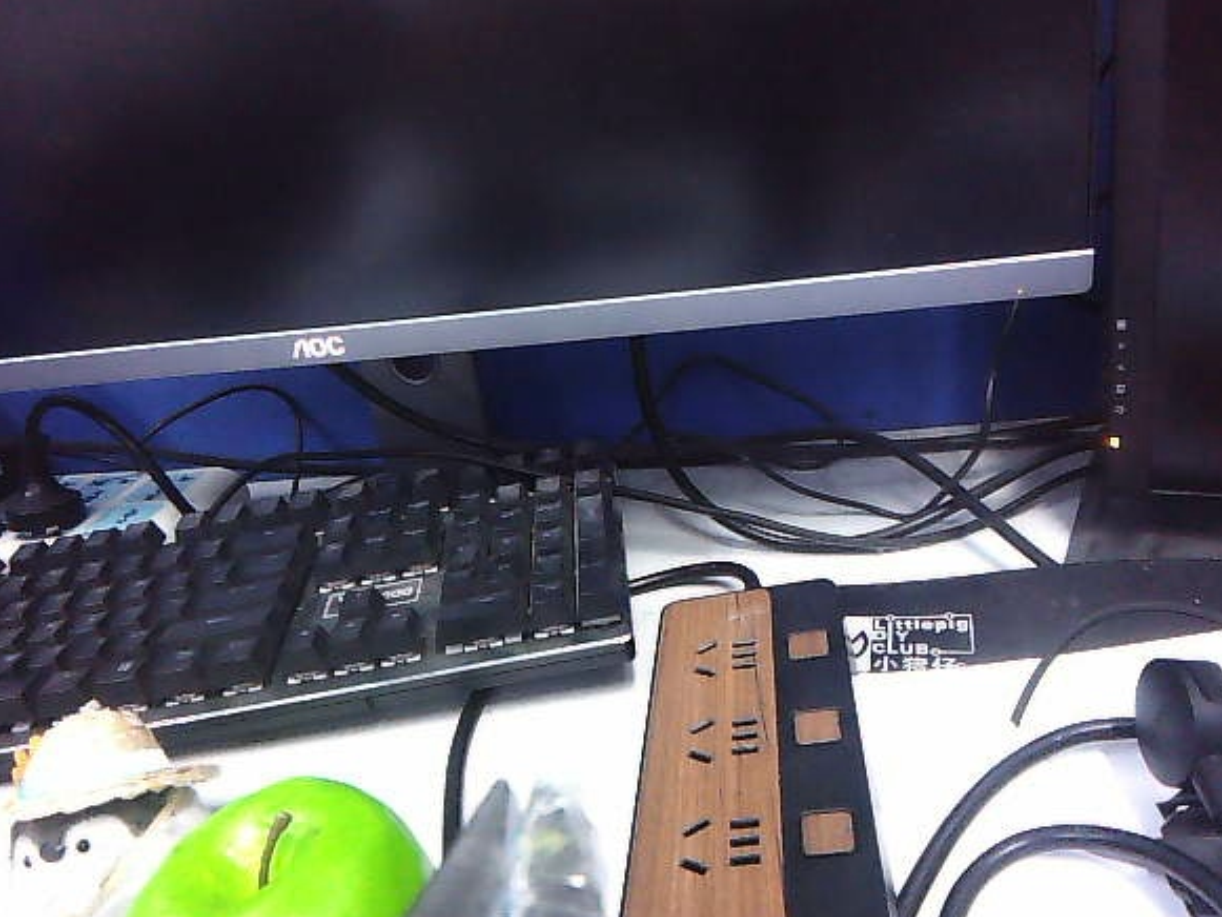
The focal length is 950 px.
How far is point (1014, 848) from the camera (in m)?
0.28
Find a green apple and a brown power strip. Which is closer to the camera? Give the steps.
Green apple: pixel (306, 850), depth ≈ 24.2 cm
Brown power strip: pixel (739, 840), depth ≈ 26.6 cm
Comparison: 24.2 < 26.6
Closer to the camera: green apple
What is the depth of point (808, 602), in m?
0.36
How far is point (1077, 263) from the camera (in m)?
0.36
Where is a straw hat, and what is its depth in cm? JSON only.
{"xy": [99, 756], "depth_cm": 30.3}
